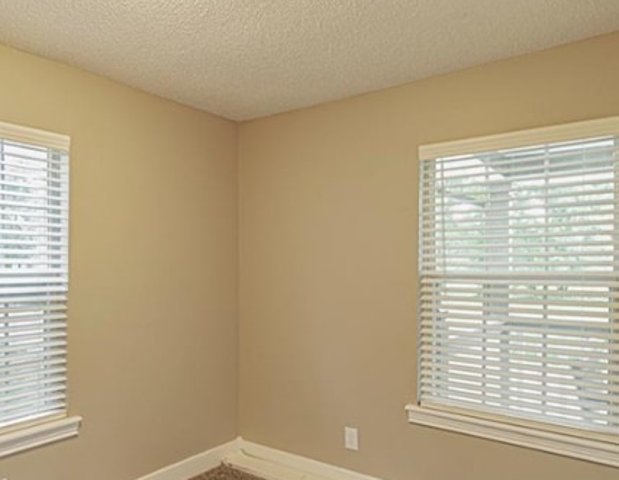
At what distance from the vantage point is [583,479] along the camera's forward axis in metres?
2.27

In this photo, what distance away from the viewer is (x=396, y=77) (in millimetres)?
2757

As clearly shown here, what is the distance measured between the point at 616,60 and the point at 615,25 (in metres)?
0.14

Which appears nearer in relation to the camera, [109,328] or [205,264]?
[109,328]

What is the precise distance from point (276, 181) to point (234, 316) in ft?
3.18

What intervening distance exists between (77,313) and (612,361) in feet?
8.24

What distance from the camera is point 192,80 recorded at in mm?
2792

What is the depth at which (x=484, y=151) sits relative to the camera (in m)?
2.54

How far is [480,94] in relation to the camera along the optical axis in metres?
2.60

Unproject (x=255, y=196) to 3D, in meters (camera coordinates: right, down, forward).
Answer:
(-0.36, -0.29, 3.49)

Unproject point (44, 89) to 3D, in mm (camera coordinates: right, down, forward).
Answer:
(-1281, -727, 2477)

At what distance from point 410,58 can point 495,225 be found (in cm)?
91

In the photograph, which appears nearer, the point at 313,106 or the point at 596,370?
the point at 596,370

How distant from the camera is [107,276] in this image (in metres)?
2.73

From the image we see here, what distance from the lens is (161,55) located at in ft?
8.10

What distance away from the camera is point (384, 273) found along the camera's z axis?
2.90 metres

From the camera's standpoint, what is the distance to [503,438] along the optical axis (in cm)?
246

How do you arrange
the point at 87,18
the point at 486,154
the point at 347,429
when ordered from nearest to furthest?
the point at 87,18 < the point at 486,154 < the point at 347,429

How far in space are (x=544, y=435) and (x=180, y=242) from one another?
2208 mm

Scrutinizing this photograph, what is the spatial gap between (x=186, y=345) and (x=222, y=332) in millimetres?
322

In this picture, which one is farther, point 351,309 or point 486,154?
point 351,309

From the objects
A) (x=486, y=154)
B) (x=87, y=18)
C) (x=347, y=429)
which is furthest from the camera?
(x=347, y=429)

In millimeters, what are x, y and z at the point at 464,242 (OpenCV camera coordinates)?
(789, 16, 2635)
